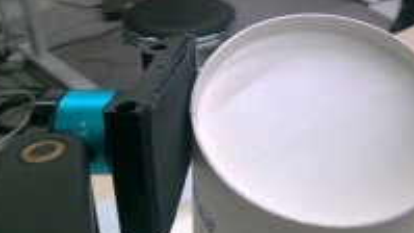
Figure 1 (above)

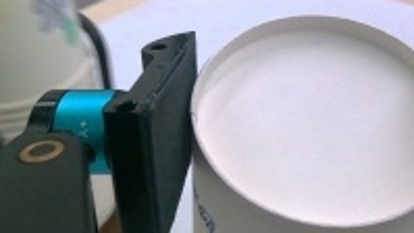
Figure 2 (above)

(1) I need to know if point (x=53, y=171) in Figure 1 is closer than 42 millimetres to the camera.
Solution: Nope
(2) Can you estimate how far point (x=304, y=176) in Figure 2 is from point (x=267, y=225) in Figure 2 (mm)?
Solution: 11
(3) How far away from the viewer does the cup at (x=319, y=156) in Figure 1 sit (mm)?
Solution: 88
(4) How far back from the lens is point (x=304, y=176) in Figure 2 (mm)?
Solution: 83
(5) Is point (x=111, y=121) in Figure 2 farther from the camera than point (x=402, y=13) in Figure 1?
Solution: Nope
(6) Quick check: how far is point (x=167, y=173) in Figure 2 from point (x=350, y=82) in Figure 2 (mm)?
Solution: 43
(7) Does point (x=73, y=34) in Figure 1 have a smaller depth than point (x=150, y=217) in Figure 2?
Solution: Nope
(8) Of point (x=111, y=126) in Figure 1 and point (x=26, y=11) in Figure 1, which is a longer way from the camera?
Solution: point (x=26, y=11) in Figure 1
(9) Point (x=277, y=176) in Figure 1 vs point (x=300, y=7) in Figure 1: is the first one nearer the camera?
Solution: Yep
